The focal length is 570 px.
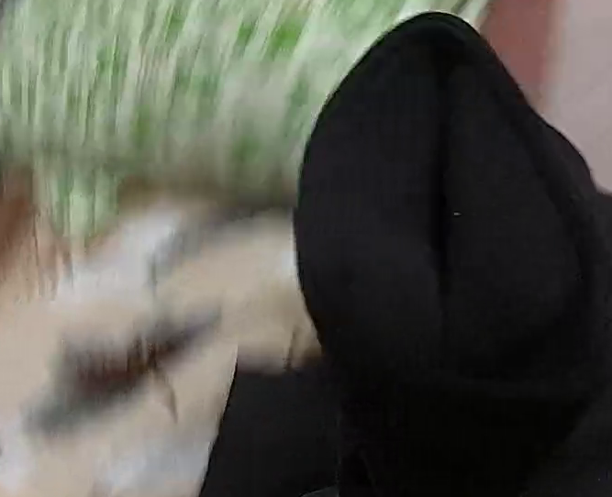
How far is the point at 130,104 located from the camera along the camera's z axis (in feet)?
1.337

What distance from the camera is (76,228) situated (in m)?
0.515

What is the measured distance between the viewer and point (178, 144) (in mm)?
406

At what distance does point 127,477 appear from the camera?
0.321m

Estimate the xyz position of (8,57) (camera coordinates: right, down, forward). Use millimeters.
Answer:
(-306, -193, 490)

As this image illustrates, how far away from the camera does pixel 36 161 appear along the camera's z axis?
53.1 cm

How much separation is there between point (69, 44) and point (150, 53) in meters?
0.115

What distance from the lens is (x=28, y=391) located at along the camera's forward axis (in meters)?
0.401

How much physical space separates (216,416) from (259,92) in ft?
0.670

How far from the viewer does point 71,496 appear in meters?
0.323

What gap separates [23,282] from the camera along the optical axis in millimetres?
499

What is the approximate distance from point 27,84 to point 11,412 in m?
0.288

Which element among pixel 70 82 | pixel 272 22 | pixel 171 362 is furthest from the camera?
pixel 70 82

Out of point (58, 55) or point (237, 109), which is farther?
point (58, 55)

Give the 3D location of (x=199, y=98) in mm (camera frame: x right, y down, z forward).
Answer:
(-74, -100, 368)

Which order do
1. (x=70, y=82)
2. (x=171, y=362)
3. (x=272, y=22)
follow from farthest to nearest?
(x=70, y=82), (x=171, y=362), (x=272, y=22)

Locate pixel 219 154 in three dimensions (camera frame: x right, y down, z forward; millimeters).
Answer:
(-62, -66, 394)

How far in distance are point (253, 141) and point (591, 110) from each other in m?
0.231

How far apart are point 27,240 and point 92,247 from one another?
93mm

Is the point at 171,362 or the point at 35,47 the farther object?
the point at 35,47

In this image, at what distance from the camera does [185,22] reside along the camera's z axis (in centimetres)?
36.3

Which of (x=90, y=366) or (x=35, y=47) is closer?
(x=90, y=366)

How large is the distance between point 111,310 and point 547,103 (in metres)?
0.368
